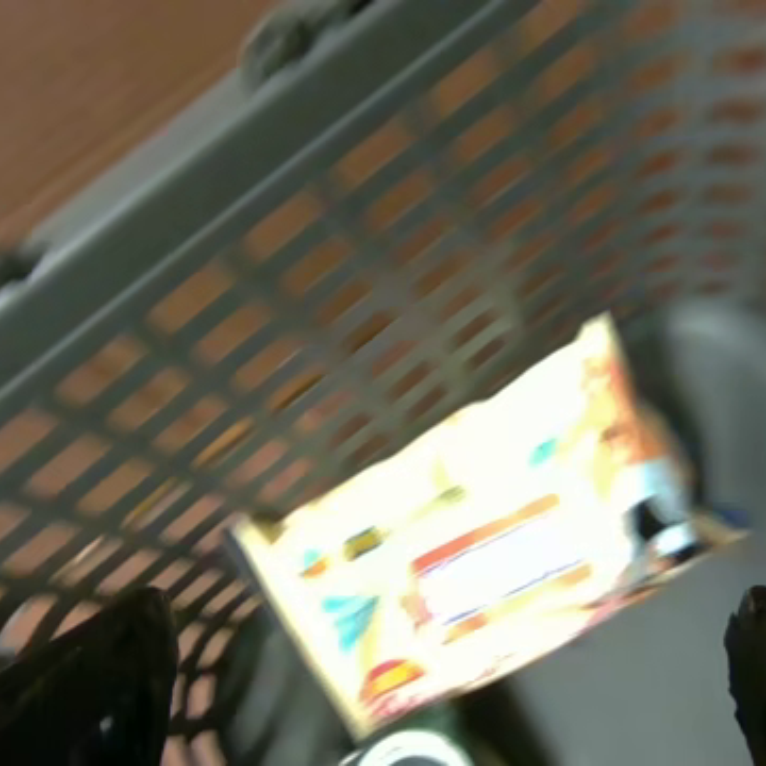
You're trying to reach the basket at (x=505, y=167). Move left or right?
right

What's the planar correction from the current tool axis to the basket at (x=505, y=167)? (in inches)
right by 0.8 in, then up by 1.3 in

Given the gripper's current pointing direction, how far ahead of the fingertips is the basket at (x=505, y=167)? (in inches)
7.2 in

